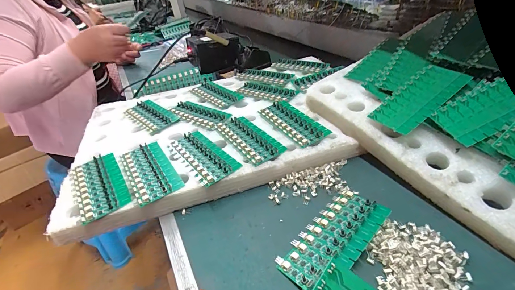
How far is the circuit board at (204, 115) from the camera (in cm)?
52.5
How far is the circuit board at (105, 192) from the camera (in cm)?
38.4
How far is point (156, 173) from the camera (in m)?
0.394
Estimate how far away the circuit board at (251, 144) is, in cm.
44.0
